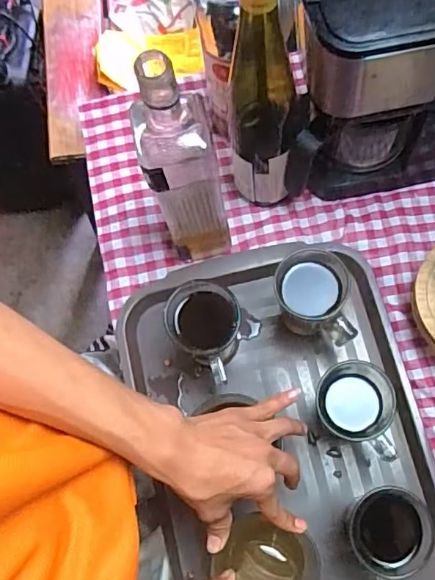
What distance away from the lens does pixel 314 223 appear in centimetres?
64.8

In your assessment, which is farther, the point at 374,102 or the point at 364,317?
the point at 364,317

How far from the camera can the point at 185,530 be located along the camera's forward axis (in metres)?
0.557

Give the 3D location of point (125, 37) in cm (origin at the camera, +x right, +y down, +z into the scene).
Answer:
(-16.5, -46.9, 107.1)

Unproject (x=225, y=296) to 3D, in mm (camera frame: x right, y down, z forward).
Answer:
(11, 9, 543)

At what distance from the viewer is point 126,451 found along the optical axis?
387 millimetres

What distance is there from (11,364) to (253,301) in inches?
12.82

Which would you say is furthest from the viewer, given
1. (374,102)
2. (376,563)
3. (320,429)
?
(320,429)

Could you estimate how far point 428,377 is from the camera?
0.575m

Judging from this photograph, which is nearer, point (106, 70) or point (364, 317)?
point (364, 317)

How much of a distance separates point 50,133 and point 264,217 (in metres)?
0.533

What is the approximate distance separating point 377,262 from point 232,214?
188mm

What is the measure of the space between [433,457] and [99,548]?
14.22 inches

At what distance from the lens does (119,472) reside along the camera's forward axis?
40.9 centimetres

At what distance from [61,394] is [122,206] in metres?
0.365

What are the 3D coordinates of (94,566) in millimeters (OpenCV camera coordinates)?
(-82, 191, 365)

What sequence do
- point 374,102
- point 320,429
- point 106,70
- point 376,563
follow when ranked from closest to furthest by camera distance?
point 376,563
point 374,102
point 320,429
point 106,70

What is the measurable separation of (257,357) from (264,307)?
0.193 feet

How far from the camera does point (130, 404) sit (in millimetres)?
390

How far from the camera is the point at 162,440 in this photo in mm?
396

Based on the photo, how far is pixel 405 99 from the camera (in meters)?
0.488

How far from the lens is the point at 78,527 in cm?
36.4
